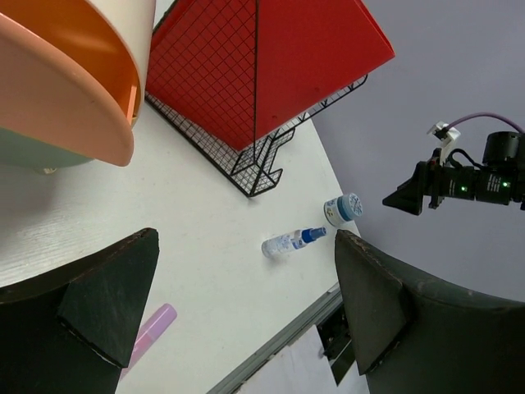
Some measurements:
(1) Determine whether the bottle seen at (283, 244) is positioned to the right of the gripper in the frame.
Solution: Yes
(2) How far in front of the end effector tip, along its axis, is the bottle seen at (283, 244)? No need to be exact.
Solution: Still 8 inches.
